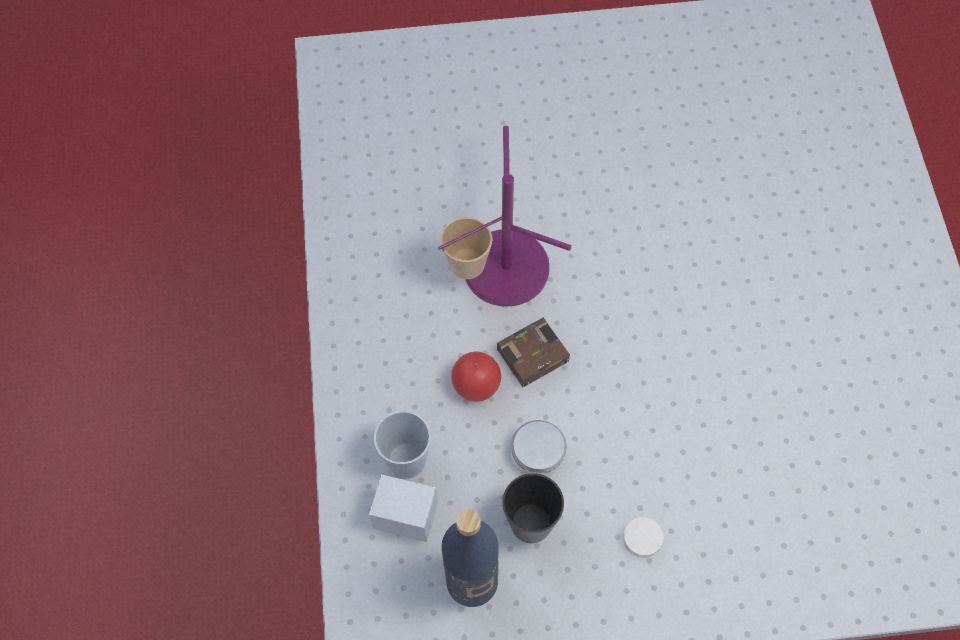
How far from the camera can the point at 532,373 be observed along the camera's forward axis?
1851 mm

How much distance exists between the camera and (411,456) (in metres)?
1.818

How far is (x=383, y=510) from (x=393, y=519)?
2.0 cm

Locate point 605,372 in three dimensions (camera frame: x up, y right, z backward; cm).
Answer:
(-8.4, 20.0, -188.2)

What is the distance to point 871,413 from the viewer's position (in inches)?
72.69

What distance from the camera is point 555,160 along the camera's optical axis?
6.778 feet

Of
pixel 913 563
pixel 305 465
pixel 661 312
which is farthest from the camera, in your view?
pixel 305 465

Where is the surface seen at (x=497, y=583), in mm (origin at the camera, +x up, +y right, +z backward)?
(-383, 25, -1712)

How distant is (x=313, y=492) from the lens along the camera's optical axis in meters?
2.777

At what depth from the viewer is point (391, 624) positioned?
1.707 m

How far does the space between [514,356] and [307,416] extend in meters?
1.120

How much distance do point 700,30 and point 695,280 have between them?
0.532m

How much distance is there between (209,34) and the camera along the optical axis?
11.156 ft

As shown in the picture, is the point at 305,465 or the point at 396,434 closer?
the point at 396,434

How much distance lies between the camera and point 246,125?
325.5 centimetres

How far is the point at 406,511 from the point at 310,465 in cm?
114.2

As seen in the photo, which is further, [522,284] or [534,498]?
[522,284]

